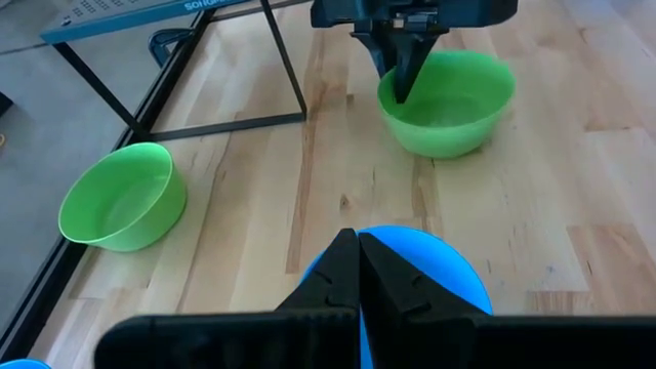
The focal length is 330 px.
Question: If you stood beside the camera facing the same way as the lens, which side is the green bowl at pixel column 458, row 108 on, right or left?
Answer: right

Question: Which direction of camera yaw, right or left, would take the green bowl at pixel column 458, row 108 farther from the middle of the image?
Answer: left

